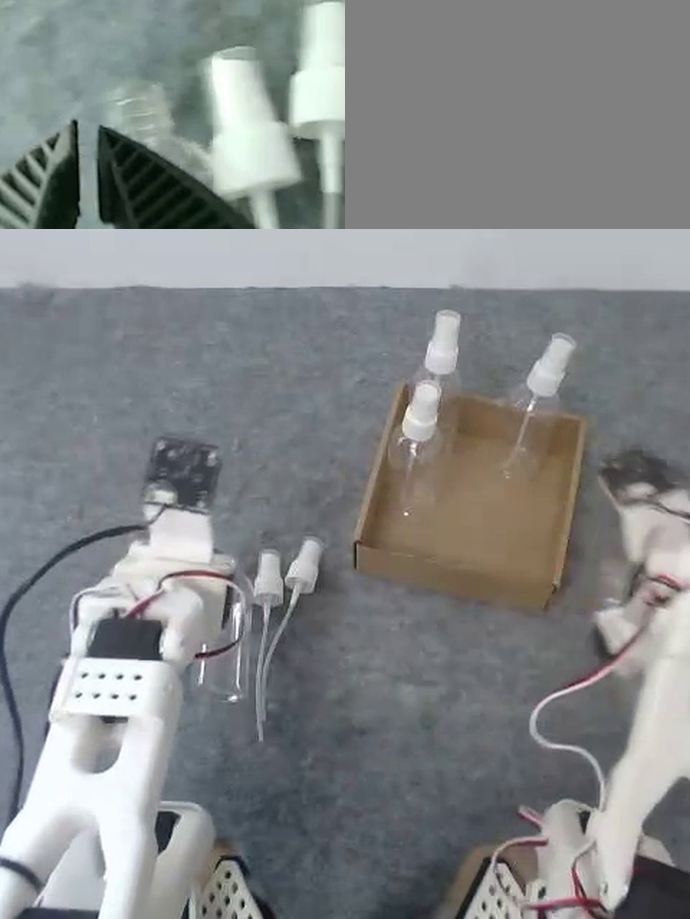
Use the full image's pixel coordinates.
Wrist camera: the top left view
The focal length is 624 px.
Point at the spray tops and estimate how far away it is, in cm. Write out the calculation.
Location: (246, 128)
Endpoints: (211, 160), (290, 136)
Size in the image = √((290 - 211)² + (160 - 136)²) = 83 px
Actual size ≈ 2.2 cm
Depth = focal length · actual size / size in the image = 624 · 2.2 / 83 = 16.5 cm
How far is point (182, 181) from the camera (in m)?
0.114
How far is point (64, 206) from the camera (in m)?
0.118
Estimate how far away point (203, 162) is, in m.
0.169
